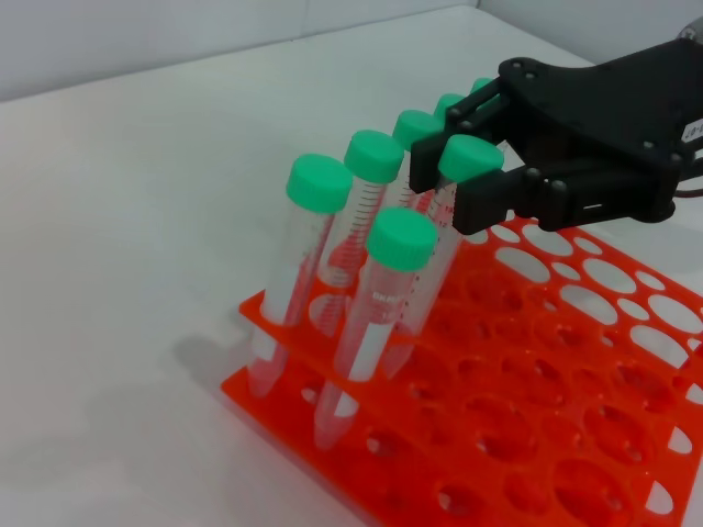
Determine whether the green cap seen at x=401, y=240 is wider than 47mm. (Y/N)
N
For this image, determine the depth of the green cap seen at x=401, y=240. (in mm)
It's about 200mm away.
